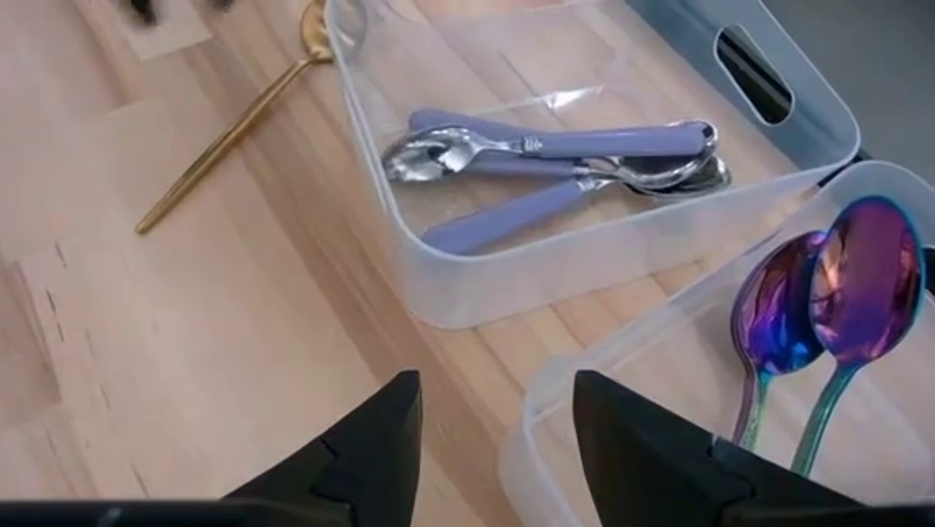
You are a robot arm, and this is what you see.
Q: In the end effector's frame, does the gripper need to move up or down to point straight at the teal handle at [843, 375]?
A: Down
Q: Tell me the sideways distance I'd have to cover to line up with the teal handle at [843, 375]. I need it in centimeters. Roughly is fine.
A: Right: 14 centimeters
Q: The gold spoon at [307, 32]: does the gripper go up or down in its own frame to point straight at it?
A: Up
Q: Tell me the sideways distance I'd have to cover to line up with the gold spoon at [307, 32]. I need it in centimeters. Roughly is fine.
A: Left: 9 centimeters
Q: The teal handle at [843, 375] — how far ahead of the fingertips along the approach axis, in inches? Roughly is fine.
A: Around 4 inches
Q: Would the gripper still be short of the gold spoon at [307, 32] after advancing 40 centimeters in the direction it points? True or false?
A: False
